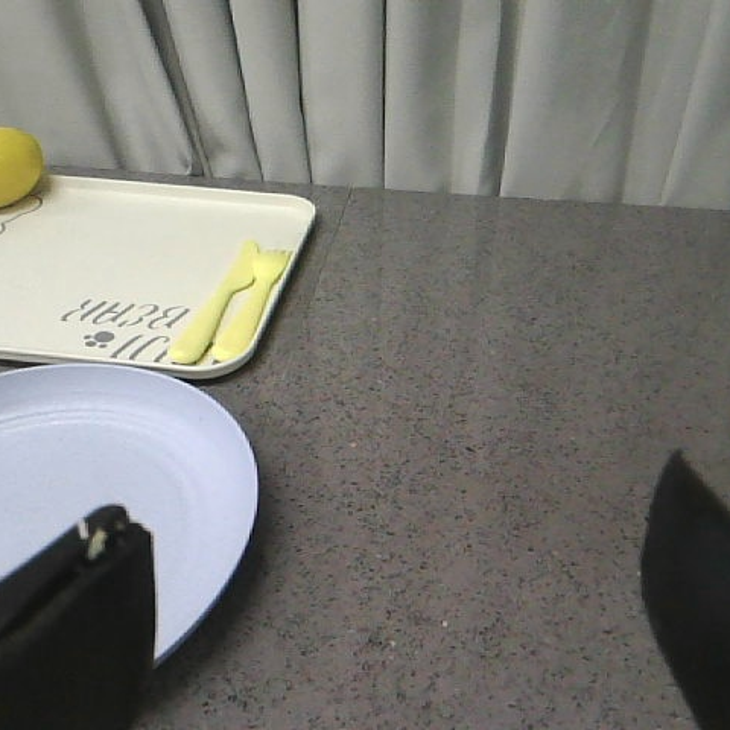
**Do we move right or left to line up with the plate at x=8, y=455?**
left

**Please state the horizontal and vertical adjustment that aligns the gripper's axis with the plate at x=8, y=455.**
20.9cm to the left, then 13.1cm down

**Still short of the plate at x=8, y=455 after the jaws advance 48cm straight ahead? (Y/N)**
N

